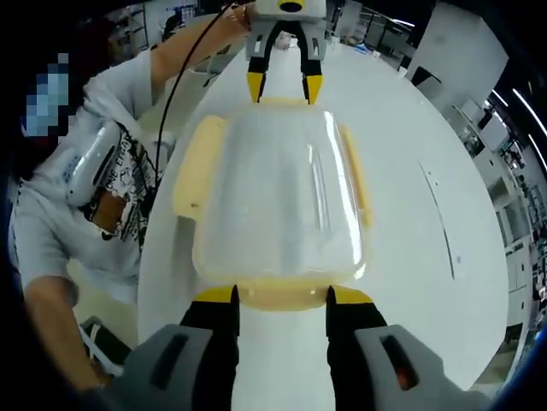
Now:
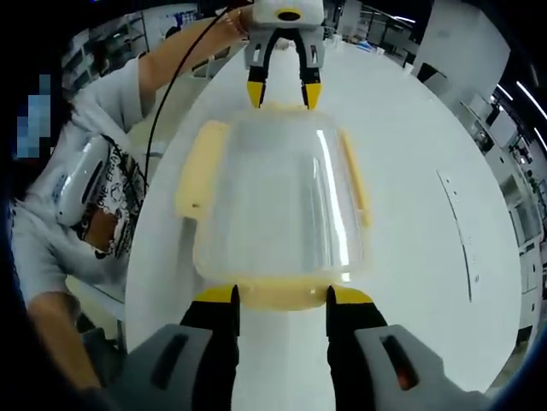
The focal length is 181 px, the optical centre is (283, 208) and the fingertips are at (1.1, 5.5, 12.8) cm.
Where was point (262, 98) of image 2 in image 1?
[262, 90]
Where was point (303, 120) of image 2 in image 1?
[304, 114]
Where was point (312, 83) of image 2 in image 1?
[313, 75]
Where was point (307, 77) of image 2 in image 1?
[308, 69]
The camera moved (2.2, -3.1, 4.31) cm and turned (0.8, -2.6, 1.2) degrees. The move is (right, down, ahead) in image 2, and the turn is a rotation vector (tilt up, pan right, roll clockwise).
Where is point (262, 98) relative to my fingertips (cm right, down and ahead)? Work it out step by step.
In image 1: (262, 90)
Lens distortion: too large to triangulate
Depth by eye ≈ 20.2 cm
Right of the camera ≈ -2.7 cm
Down from the camera ≈ -14.3 cm
From the fingertips = (right, down, depth) - fingertips = (-2.7, -14.3, 20.2) - (1.1, 5.5, 12.8) = (-3.8, -19.8, 7.4) cm
If I closed now, would that point be between the fingertips? no
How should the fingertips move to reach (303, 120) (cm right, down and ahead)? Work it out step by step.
In image 1: (304, 114)
Lens distortion: too large to triangulate
Depth by eye ≈ 21.5 cm
Right of the camera ≈ 2.6 cm
Down from the camera ≈ -11.5 cm
From the fingertips = (right, down, depth) - fingertips = (2.6, -11.5, 21.5) - (1.1, 5.5, 12.8) = (1.5, -17.0, 8.7) cm
If I closed now, would that point be between the fingertips? no
